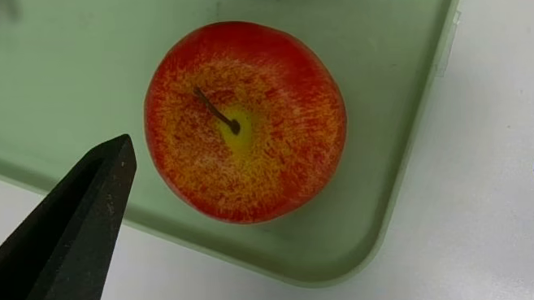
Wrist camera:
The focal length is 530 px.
the apple seen at (245, 106) grasp width (centimeters) = 7.2
the apple seen at (245, 106) or the green tray seen at (7, 100) in front = apple
measured distance the green tray seen at (7, 100) to the apple seen at (245, 106) (centimeters) = 16.5
